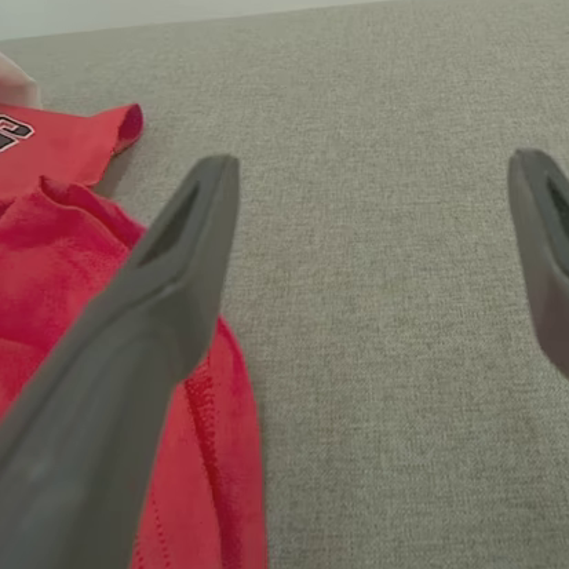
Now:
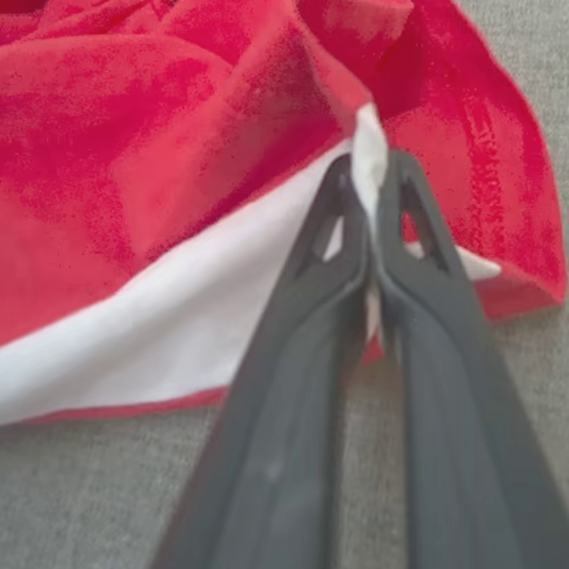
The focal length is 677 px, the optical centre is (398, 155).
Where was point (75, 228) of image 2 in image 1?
out of view
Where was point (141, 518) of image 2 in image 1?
out of view
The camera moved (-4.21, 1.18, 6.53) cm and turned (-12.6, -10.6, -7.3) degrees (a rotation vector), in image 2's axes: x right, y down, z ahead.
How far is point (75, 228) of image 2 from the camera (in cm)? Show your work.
Match in image 1: out of view, so can't triangulate
Depth by eye ~ 15.1 cm
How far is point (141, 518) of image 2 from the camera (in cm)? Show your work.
Match in image 1: out of view, so can't triangulate
Depth by eye ~ 13.1 cm
